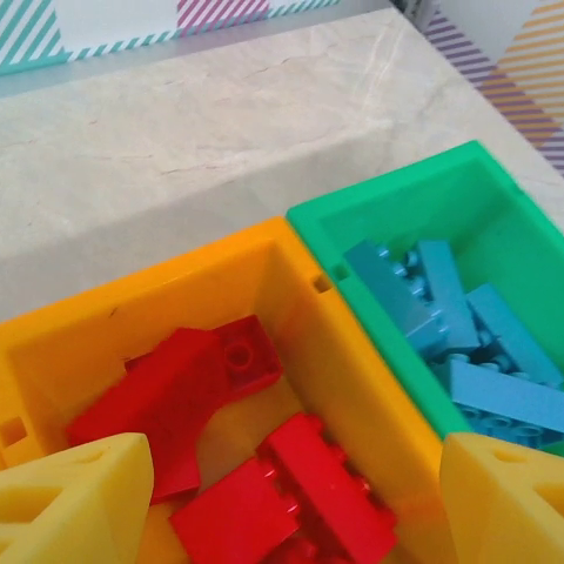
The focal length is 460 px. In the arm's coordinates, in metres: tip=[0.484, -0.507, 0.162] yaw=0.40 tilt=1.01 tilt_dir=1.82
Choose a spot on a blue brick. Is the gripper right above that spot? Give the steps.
Blue brick: pixel (423, 328)
Going straight down, the gripper lands at: (235, 504)
Offset right in the picture: about 0.080 m
Offset up in the picture: about 0.073 m
Picture right, in the arm's axes = (cos(yaw), sin(yaw)) = (cos(0.40), sin(0.40)) = (0.921, 0.389)
Picture up, in the arm's axes = (-sin(yaw), cos(yaw)) = (-0.389, 0.921)
Move = offset right * picture right + offset up * picture up = 0.080 * (0.921, 0.389) + 0.073 * (-0.389, 0.921) = (0.045, 0.098) m
Target = tip + move = (0.484, -0.507) + (0.045, 0.098) = (0.529, -0.409) m
Distance to move = sqrt(0.045^2 + 0.098^2) = 0.108 m
Lined up (within 0.02 m)? 0.108 >= 0.02, so no
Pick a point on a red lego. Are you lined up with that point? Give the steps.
Red lego: pixel (241, 517)
Going straight down, the gripper lands at: (235, 504)
Offset right in the picture: about 0.003 m
Offset up in the picture: about -0.004 m
Picture right, in the arm's axes = (cos(yaw), sin(yaw)) = (cos(0.40), sin(0.40)) = (0.921, 0.389)
Picture up, in the arm's axes = (-sin(yaw), cos(yaw)) = (-0.389, 0.921)
Move = offset right * picture right + offset up * picture up = 0.003 * (0.921, 0.389) + (-0.004) * (-0.389, 0.921) = (0.004, -0.003) m
Target = tip + move = (0.484, -0.507) + (0.004, -0.003) = (0.488, -0.510) m
Distance to move = sqrt(0.004^2 + (-0.003)^2) = 0.005 m
Lined up (within 0.02 m)? 0.005 < 0.02, so yes
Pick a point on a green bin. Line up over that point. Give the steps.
Green bin: pixel (455, 196)
Going straight down, the gripper lands at: (235, 504)
Offset right in the picture: about 0.102 m
Offset up in the picture: about 0.145 m
Picture right, in the arm's axes = (cos(yaw), sin(yaw)) = (cos(0.40), sin(0.40)) = (0.921, 0.389)
Picture up, in the arm's axes = (-sin(yaw), cos(yaw)) = (-0.389, 0.921)
Move = offset right * picture right + offset up * picture up = 0.102 * (0.921, 0.389) + 0.145 * (-0.389, 0.921) = (0.038, 0.173) m
Target = tip + move = (0.484, -0.507) + (0.038, 0.173) = (0.522, -0.334) m
Distance to move = sqrt(0.038^2 + 0.173^2) = 0.177 m
Lined up already (within 0.02 m)? 0.177 >= 0.02, so no
